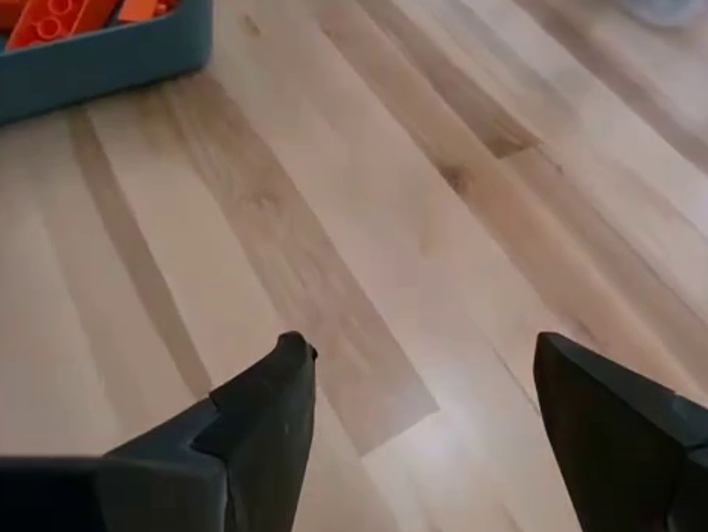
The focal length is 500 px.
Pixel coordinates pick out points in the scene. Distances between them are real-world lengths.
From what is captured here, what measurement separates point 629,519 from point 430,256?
0.220 metres

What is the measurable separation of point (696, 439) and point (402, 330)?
0.202m

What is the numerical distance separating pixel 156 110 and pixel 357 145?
0.131 m

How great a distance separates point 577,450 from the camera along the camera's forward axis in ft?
0.273

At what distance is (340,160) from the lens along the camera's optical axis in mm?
316

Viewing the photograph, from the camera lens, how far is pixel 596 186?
325mm

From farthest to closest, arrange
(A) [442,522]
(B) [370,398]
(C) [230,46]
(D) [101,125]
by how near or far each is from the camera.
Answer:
(C) [230,46], (D) [101,125], (B) [370,398], (A) [442,522]

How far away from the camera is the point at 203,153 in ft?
1.015

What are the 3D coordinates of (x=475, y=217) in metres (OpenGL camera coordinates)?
(0.076, 0.030, -0.303)

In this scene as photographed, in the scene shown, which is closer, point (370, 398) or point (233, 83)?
point (370, 398)

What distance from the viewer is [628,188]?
327 mm

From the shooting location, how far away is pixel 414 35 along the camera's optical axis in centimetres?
39.0

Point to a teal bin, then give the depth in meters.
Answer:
(66,72), 0.291 meters

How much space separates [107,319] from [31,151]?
0.126 m

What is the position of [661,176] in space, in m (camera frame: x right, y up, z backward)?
(0.217, 0.063, -0.336)

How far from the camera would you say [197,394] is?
0.234m

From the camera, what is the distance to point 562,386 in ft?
0.289

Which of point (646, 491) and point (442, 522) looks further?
point (442, 522)
